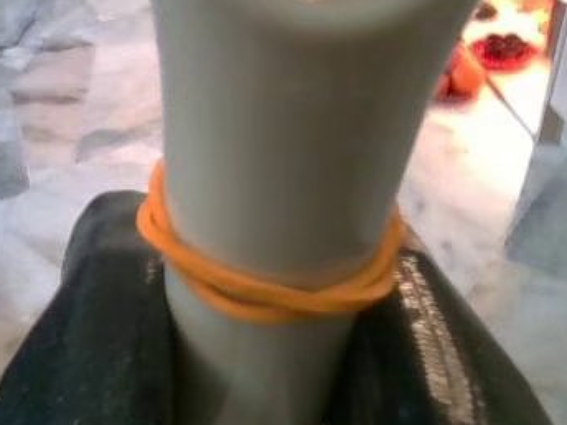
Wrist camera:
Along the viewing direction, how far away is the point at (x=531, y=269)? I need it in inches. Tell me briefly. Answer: That's 45.0in.
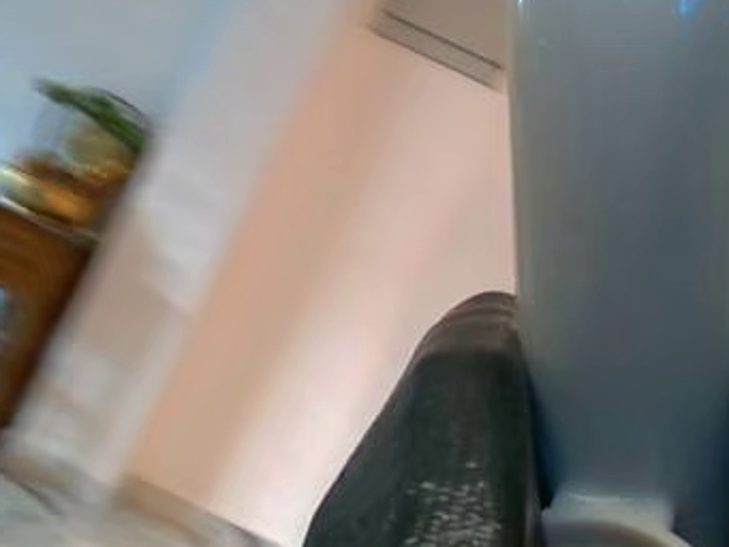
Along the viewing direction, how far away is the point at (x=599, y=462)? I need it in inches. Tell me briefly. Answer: That's 2.8in.
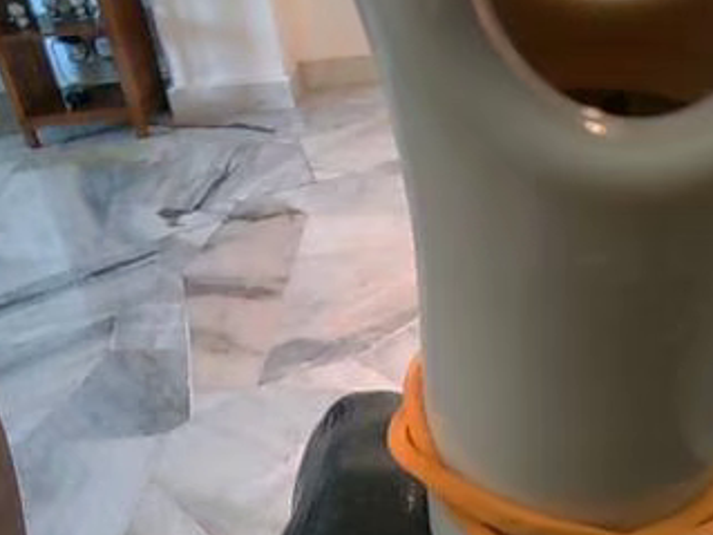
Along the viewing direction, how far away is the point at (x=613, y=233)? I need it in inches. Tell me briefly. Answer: That's 2.7in.
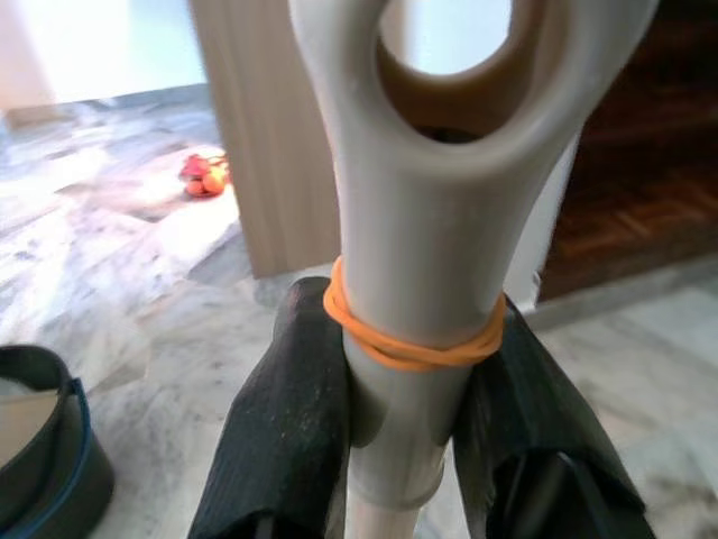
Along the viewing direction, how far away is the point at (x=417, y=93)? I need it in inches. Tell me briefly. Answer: That's 2.8in.
